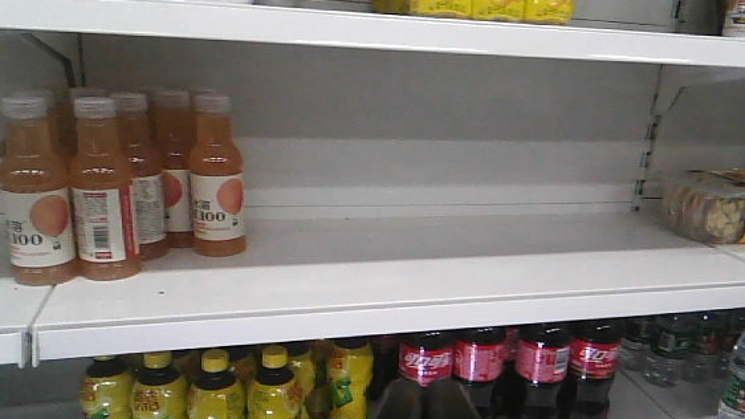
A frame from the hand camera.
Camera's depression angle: 17°
